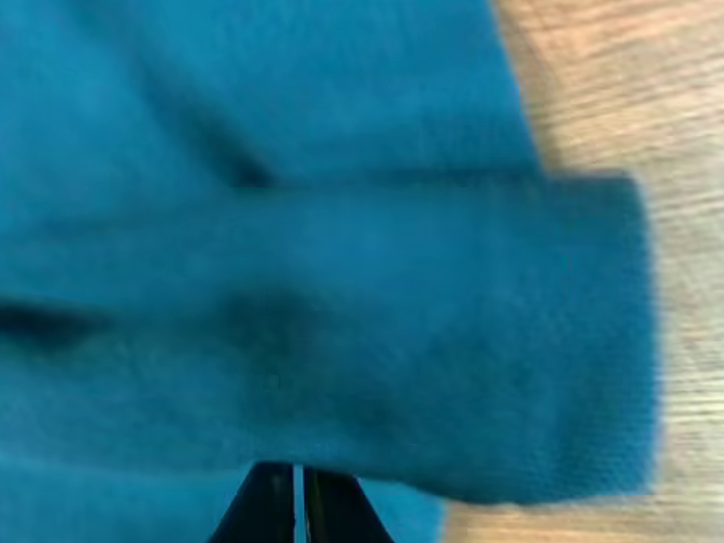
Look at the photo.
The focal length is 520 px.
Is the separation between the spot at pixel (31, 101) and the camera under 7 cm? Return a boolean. false
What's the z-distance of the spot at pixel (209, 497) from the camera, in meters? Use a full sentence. In camera coordinates, the spot at pixel (209, 497) has a depth of 0.14 m.
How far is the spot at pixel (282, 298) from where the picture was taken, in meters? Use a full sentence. The camera sees the spot at pixel (282, 298) at a depth of 0.12 m.
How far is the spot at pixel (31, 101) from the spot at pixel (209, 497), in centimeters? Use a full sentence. Taking depth into account, the spot at pixel (31, 101) and the spot at pixel (209, 497) are 12 cm apart.
